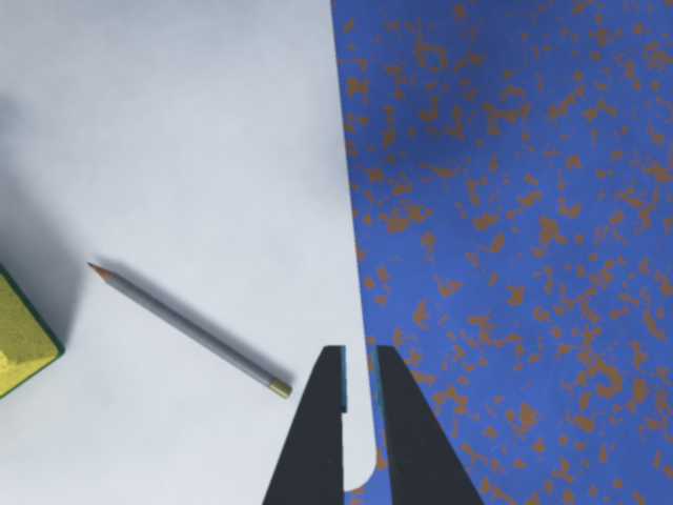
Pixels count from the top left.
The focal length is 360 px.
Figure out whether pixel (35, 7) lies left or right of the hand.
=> left
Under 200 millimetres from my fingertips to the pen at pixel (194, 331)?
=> yes
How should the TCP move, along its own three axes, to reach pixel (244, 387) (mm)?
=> 61 millimetres left; 62 millimetres down; 31 millimetres forward
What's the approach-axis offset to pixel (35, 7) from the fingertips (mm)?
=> approximately 157 millimetres
